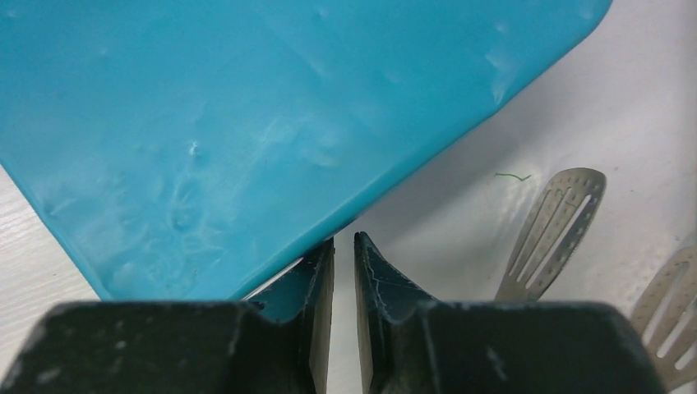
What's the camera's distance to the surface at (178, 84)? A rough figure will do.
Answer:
107 millimetres
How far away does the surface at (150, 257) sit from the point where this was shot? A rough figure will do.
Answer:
107 millimetres
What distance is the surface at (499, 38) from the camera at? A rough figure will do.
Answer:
97 millimetres
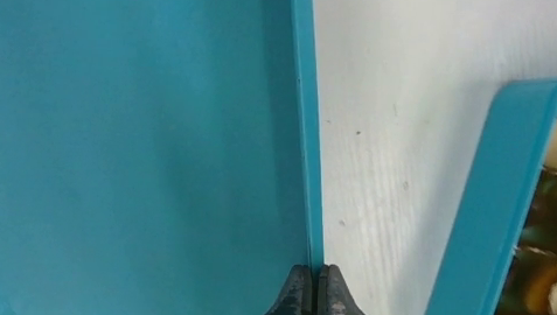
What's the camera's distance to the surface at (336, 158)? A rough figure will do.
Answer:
281 millimetres
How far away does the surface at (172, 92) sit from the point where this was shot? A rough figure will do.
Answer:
155 millimetres
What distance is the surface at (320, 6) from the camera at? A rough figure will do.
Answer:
272 millimetres
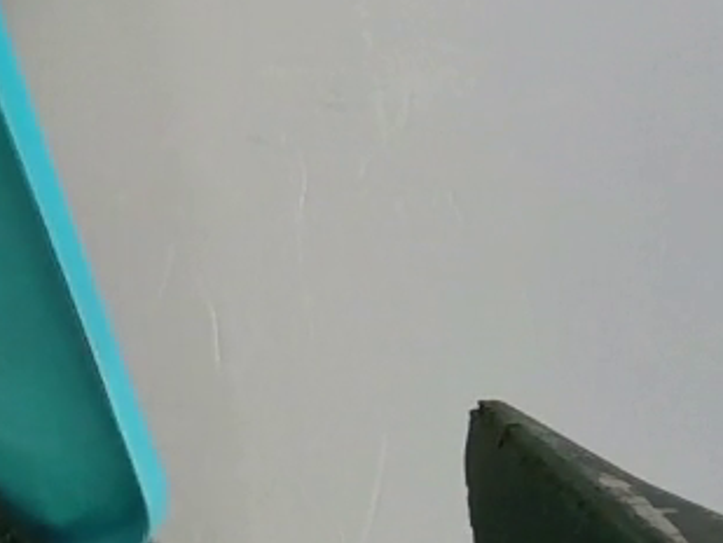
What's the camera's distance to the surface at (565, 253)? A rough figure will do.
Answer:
684 millimetres
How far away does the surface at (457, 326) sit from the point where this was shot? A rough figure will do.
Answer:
687 millimetres
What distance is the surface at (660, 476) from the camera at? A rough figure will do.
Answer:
644 millimetres
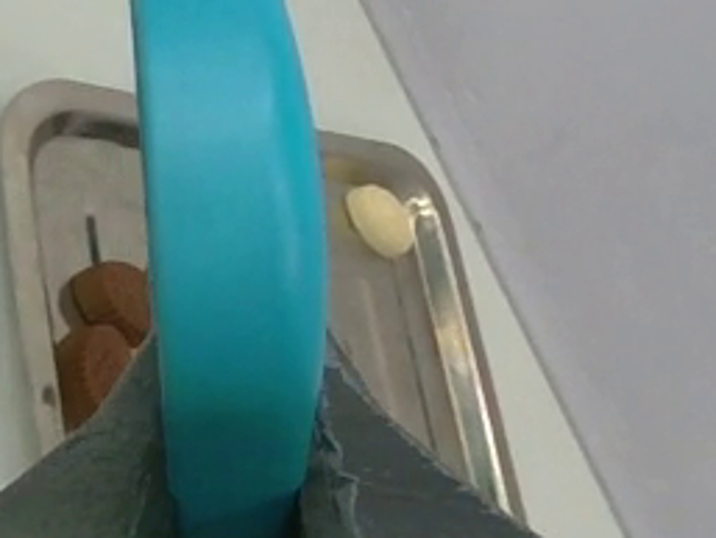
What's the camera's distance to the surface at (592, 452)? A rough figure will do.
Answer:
670 millimetres
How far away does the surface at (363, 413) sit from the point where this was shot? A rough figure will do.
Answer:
109 millimetres
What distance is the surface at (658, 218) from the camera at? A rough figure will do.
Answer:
614 millimetres
